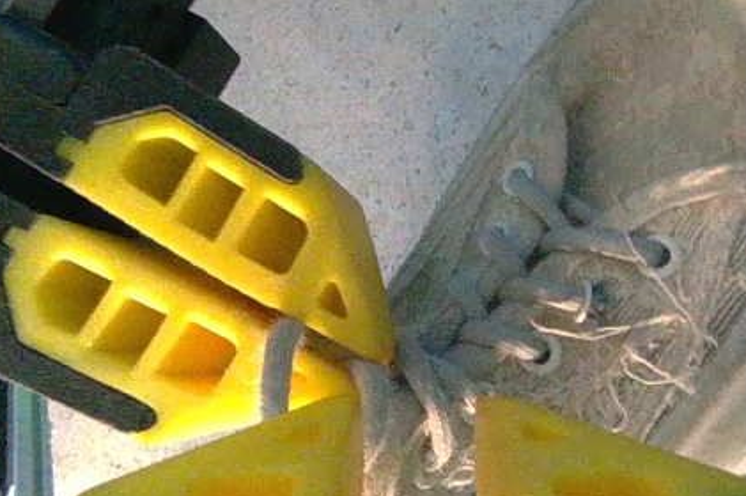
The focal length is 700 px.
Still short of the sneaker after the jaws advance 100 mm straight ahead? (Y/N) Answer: N.
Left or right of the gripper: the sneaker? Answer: For alignment with the sneaker, the direction of travel is right.
